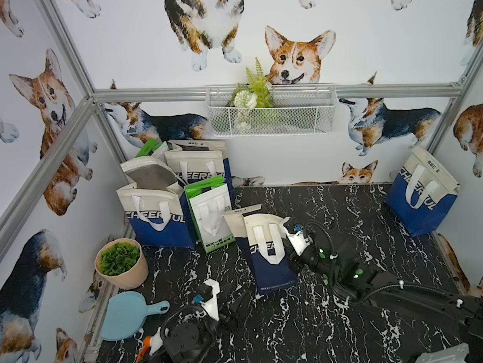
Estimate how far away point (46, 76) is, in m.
0.761
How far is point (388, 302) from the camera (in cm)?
55.7
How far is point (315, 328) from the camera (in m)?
0.868
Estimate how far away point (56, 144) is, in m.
0.771
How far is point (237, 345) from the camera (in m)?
0.838
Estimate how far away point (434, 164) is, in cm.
95.6
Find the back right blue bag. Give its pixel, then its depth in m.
(424, 193), 0.972 m
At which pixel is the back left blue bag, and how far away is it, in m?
(157, 207), 0.886 m
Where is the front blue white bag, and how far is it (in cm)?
(192, 162), 99.1 cm
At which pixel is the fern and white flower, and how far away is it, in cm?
(256, 94), 83.6 cm
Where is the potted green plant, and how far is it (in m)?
(122, 263), 0.895 m
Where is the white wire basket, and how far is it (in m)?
(297, 109), 0.860 m
